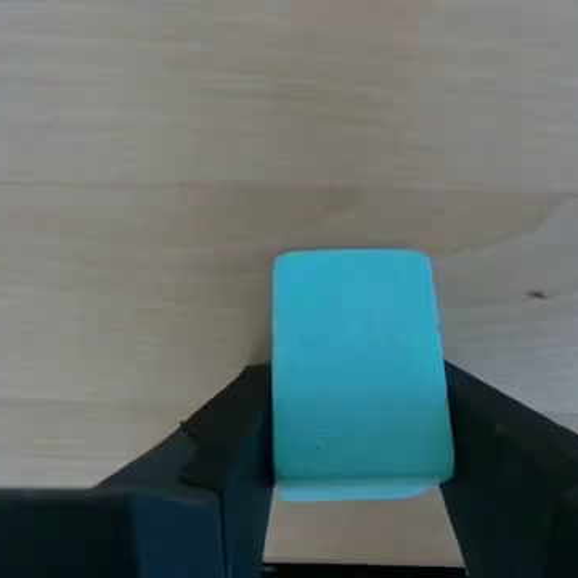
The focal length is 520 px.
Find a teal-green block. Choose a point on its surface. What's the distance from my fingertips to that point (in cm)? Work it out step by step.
Where the fingertips would meet: pixel (343, 385), depth: about 11.0 cm
Teal-green block: pixel (357, 362), depth: about 9.3 cm
Ahead = object depth - fingertip depth = 9.3 - 11.0 = -1.7 cm
Right of the fingertips: about 0.1 cm
Down from the fingertips: about -0.7 cm
Total distance = sqrt(ahead^2 + right^2 + down^2) = sqrt((-1.7)^2 + 0.1^2 + (-0.7)^2) = 1.8 cm
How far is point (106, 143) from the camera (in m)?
0.099
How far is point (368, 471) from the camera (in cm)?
8.7
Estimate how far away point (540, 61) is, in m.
0.092
